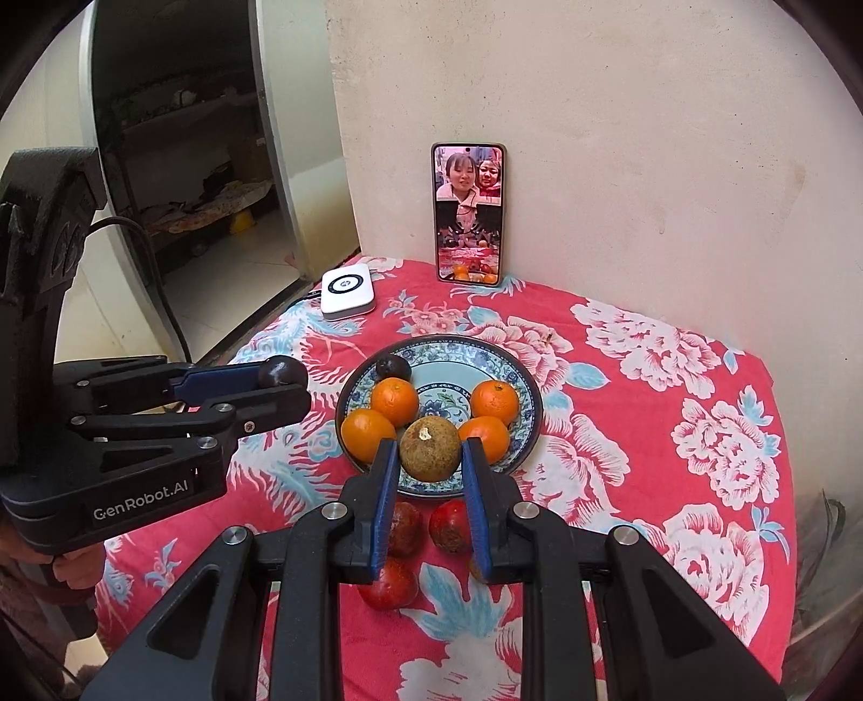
**Question:** What's the minimum gripper opening that fits around the brown round fruit? A rough figure will do.
**Answer:** 2 centimetres.

**Question:** Give the depth of the red floral cloth relative to the camera. A rough figure will do.
**Answer:** 23 centimetres.

**Question:** What's the distance from my viewpoint to the brown round fruit? A rough figure will do.
**Answer:** 11 centimetres.

